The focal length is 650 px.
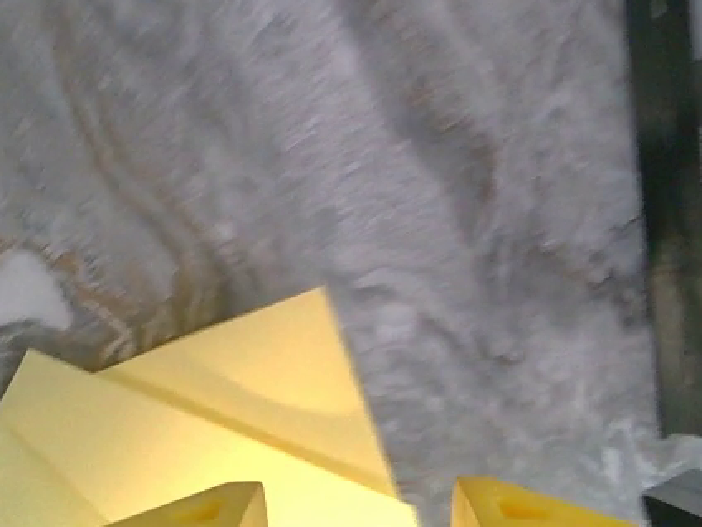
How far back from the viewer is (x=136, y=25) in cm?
16.1

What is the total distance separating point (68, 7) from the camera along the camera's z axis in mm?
149

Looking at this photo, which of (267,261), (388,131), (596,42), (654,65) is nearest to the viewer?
(267,261)

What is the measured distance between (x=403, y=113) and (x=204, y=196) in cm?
9.5

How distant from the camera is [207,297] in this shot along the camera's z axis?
0.582 ft

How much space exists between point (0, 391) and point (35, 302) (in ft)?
0.067

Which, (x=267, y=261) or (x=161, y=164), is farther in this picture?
(x=267, y=261)

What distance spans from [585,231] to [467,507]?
0.309m

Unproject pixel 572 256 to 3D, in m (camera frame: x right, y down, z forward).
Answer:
(0.119, -0.004, 0.350)

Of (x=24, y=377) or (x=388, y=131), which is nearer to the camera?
(x=24, y=377)

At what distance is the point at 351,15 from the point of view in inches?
8.67

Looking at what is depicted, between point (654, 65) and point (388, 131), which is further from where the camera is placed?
point (654, 65)

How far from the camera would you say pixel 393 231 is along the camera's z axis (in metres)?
0.237

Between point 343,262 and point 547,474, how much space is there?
18.8cm

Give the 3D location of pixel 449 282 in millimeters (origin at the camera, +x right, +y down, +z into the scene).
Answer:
(40, 8, 264)

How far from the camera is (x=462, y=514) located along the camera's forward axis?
8.5 cm

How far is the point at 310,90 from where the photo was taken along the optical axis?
206 mm

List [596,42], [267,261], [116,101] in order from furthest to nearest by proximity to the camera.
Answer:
[596,42] > [267,261] > [116,101]

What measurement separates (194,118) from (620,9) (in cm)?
33.0

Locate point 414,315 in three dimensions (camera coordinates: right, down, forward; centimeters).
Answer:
(2.4, 2.0, 24.7)

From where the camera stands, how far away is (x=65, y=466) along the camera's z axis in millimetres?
142

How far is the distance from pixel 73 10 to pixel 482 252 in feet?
0.618

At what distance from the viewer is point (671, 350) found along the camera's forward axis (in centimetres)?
44.1
